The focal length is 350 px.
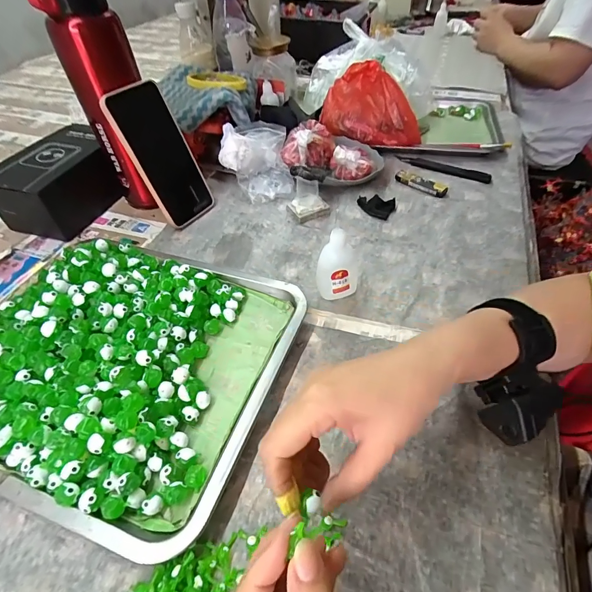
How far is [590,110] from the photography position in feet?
2.817

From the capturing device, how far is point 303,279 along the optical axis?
16.42 inches

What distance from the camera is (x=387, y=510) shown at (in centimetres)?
25.0

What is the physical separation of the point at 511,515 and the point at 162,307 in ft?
1.124

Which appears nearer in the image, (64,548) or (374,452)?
(374,452)

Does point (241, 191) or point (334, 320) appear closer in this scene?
point (334, 320)

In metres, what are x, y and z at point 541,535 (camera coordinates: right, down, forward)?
(0.171, 0.166, 0.232)

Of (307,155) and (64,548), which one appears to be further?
(307,155)

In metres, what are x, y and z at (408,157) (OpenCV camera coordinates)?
(0.185, -0.223, 0.579)

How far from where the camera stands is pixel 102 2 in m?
0.398

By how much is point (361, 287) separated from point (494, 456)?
206 mm

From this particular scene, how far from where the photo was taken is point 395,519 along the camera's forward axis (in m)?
0.245

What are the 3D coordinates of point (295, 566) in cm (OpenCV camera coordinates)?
(0.0, 12.0, 15.1)

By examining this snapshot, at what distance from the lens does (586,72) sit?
2.575 ft

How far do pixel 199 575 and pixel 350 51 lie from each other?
78.3cm

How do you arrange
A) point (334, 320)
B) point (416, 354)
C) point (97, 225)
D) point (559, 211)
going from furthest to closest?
point (559, 211), point (97, 225), point (334, 320), point (416, 354)

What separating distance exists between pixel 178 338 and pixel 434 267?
0.972ft

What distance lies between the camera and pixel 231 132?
1.738 ft

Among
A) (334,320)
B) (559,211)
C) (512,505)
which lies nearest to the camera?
(512,505)

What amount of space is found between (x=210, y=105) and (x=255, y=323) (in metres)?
0.353

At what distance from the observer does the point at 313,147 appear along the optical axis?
538 millimetres

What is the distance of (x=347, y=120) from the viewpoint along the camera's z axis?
0.566 metres

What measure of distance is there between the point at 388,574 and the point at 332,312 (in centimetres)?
22.8
